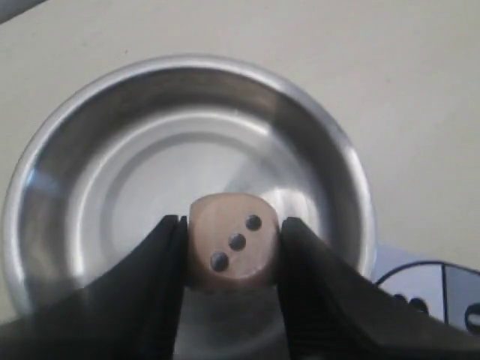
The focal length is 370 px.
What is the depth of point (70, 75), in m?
0.251
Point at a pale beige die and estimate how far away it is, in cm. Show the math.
Location: (219, 215)
Edges: (233, 193), (233, 289)
Size in the image = 289 − 193 = 96 px
Actual size ≈ 2.8 cm
Depth = focal length × actual size ÷ size in the image = 370 × 2.8 ÷ 96 = 10.8 cm
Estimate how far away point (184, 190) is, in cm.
22.7
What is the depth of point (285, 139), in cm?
22.5
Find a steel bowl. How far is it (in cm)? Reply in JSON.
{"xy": [163, 133], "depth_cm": 23.6}
